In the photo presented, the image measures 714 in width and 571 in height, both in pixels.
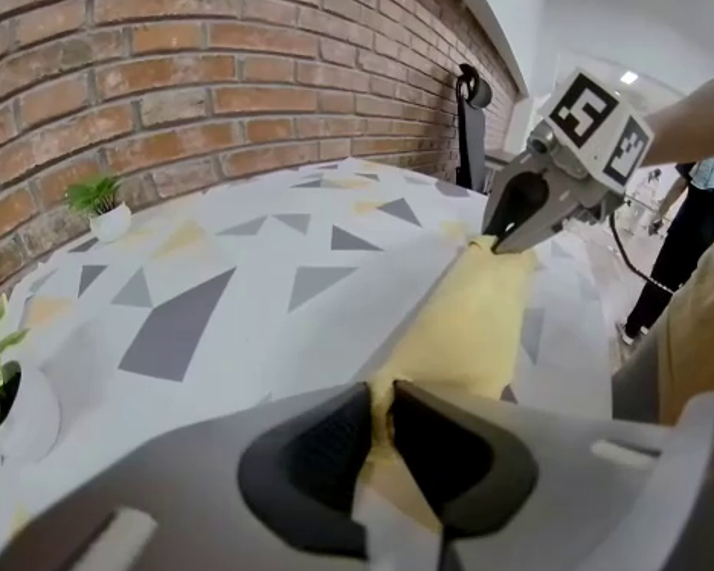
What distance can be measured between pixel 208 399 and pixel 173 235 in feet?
0.773

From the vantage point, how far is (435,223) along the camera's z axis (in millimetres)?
306

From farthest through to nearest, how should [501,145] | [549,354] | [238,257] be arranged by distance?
[501,145]
[238,257]
[549,354]

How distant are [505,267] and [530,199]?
0.100 meters

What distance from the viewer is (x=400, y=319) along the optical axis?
17.2 centimetres

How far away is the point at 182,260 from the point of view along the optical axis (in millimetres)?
211

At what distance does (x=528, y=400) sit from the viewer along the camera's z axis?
12.0 centimetres

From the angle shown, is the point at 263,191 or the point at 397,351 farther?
the point at 263,191

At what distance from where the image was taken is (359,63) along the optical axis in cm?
43.0

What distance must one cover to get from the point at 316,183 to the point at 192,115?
0.251m

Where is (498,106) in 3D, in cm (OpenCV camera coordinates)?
(109.6, -140.6, 130.2)

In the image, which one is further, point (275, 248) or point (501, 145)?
point (501, 145)

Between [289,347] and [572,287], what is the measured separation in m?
0.312

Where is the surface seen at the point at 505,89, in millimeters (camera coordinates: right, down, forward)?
(1198, -1596, 1266)

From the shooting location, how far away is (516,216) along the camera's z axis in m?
0.229

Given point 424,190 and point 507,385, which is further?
point 424,190

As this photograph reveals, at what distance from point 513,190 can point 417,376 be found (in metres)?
0.228

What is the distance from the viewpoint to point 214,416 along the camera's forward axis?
10.9 centimetres

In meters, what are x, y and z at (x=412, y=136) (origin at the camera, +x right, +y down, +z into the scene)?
(0.207, -0.565, 0.751)

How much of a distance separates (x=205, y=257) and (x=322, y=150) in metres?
0.432

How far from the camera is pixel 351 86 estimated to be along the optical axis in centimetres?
45.9

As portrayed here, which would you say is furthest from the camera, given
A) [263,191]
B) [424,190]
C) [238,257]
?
[424,190]

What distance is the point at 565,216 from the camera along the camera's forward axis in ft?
0.516
